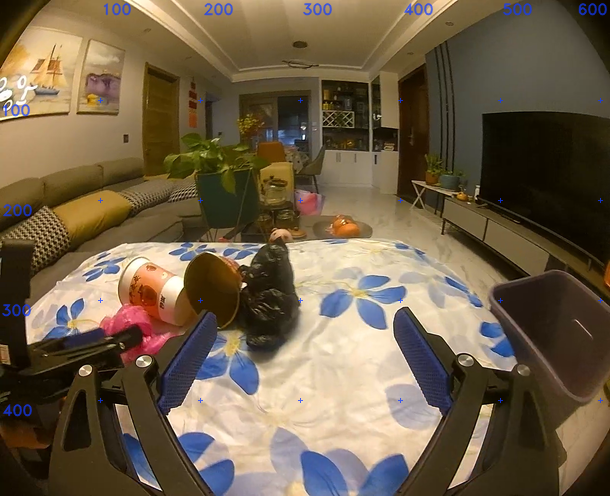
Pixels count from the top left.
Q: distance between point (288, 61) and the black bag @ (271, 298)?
roughly 12.8 feet
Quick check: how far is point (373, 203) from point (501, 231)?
roughly 7.3 feet
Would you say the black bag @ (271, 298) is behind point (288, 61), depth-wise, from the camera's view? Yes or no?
no
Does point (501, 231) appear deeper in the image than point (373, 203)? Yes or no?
no
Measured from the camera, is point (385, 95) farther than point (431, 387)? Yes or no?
yes
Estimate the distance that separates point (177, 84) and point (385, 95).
roughly 11.8 feet
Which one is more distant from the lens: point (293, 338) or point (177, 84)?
point (177, 84)
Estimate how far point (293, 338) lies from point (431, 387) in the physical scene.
roughly 0.5 feet
